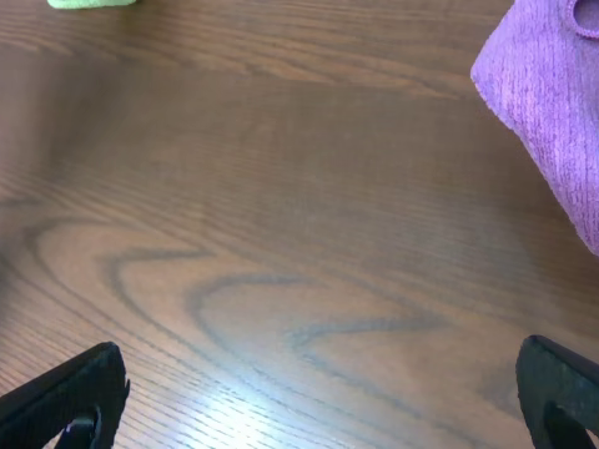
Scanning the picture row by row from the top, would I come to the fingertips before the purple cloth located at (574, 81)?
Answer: No
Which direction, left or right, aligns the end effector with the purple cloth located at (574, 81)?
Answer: right
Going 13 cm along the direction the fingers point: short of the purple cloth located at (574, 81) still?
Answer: Yes
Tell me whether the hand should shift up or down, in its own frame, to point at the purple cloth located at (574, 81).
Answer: Up
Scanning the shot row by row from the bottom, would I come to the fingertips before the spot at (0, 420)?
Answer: No
